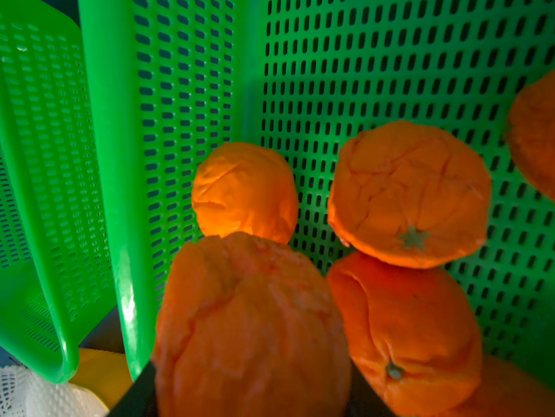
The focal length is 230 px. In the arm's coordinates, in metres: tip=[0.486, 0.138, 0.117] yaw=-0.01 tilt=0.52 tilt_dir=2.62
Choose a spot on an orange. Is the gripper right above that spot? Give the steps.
Orange: at (244, 191)
Going straight down, the gripper lands at: (302, 240)
Gap right in the image ≈ -0.020 m
Gap up in the image ≈ 0.044 m
Image right, in the arm's axes = (cos(yaw), sin(yaw)) = (cos(-0.01), sin(-0.01)) = (1.000, -0.010)
Image up, in the arm's axes = (-sin(yaw), cos(yaw)) = (0.010, 1.000)
Move = gap right × image right + gap up × image up = -0.020 × (1.000, -0.010) + 0.044 × (0.010, 1.000) = (-0.020, 0.044) m
Target = tip + move = (0.486, 0.138) + (-0.020, 0.044) = (0.466, 0.182) m
Distance to move = √((-0.020)² + 0.044²) = 0.048 m
Lined up (within 0.02 m)? 0.048 ≥ 0.02, so no
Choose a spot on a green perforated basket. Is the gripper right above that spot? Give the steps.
Green perforated basket: at (4, 148)
Going straight down, the gripper lands at: (302, 240)
Gap right in the image ≈ -0.198 m
Gap up in the image ≈ 0.064 m
Image right, in the arm's axes = (cos(yaw), sin(yaw)) = (cos(-0.01), sin(-0.01)) = (1.000, -0.010)
Image up, in the arm's axes = (-sin(yaw), cos(yaw)) = (0.010, 1.000)
Move = gap right × image right + gap up × image up = -0.198 × (1.000, -0.010) + 0.064 × (0.010, 1.000) = (-0.197, 0.066) m
Target = tip + move = (0.486, 0.138) + (-0.197, 0.066) = (0.289, 0.204) m
Distance to move = √((-0.197)² + 0.066²) = 0.208 m
Lined up (within 0.02 m)? 0.208 ≥ 0.02, so no
